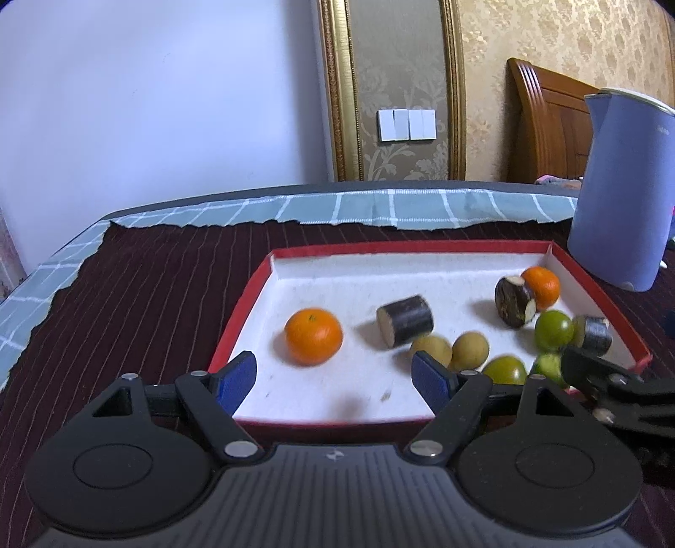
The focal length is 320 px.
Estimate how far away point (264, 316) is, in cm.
27.5
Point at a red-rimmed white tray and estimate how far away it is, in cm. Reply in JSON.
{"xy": [243, 314], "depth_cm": 24.4}
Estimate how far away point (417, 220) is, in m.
0.444
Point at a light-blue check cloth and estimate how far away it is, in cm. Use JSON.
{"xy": [380, 207], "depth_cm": 48.9}
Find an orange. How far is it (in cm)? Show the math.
Pixel: (313, 336)
Edges: (285, 344), (341, 327)
Span in pixels = √((341 − 285)² + (344 − 327)²) = 59 px
Physical span ≈ 4.2 cm
Depth = focal length × physical span ÷ span in pixels = 320 × 4.2 ÷ 59 = 22.8 cm
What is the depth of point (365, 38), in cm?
64.4
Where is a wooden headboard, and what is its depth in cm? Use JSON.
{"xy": [544, 122], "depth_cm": 77.8}
